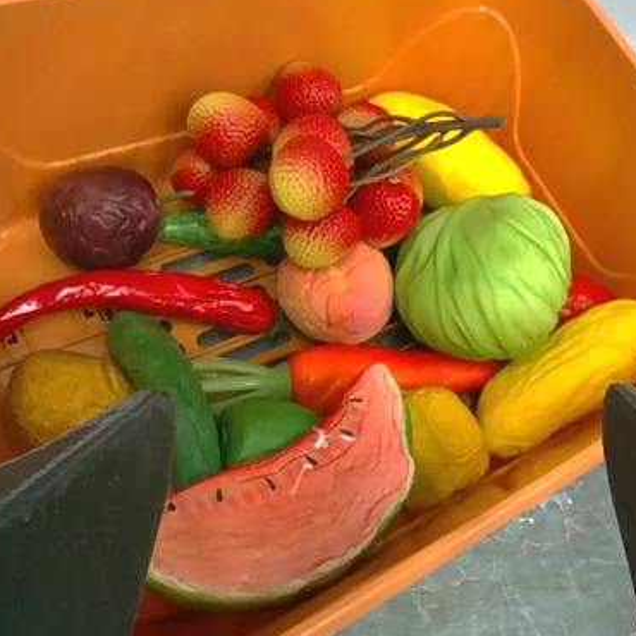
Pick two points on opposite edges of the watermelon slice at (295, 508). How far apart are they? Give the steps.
True size ≈ 12.2 cm
Edges: (164, 594), (408, 436)
Apparent size = √((408 - 164)² + (594 - 436)²) = 291 px
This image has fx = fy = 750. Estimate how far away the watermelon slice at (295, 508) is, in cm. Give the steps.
Depth = focal length × true size / apparent size = 750 × 12.2 / 291 = 31.4 cm
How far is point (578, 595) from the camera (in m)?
0.443
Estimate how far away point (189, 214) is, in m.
0.419
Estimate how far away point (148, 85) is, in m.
0.377
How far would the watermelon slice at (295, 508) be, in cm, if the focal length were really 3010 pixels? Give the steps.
Depth = focal length × true size / apparent size = 3010 × 12.2 / 291 = 126.2 cm
